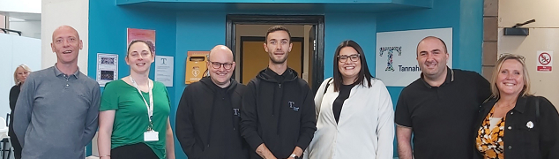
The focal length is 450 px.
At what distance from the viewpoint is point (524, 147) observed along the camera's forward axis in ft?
7.55

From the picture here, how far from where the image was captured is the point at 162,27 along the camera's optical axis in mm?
4789

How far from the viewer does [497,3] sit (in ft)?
13.9

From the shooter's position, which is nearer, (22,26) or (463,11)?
(463,11)

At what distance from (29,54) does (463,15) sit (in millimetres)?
8005

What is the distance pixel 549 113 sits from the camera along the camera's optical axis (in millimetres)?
2287

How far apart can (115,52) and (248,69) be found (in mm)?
4627

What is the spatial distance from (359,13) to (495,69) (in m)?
2.47

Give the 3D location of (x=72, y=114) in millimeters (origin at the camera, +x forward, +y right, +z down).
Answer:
(2508, -1152, 194)

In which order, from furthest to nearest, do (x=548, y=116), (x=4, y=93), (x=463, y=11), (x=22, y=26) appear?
(x=22, y=26) → (x=4, y=93) → (x=463, y=11) → (x=548, y=116)

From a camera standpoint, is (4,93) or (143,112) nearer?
(143,112)

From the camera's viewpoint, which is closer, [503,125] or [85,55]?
[503,125]

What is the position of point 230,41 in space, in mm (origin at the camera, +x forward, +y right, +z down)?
(4953, -538, -422)

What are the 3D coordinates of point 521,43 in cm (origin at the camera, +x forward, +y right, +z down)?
(421, 227, -33)

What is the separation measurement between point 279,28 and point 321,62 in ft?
7.66

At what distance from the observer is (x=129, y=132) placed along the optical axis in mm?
2594

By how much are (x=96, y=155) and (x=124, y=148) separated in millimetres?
1820

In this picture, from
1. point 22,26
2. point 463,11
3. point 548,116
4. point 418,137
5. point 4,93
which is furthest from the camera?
point 22,26

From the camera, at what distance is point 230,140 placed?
2.60 m

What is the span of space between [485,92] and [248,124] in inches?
55.7

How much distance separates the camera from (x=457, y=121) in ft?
8.51

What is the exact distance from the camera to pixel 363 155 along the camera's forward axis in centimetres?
258

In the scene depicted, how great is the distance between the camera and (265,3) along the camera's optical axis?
14.3 feet
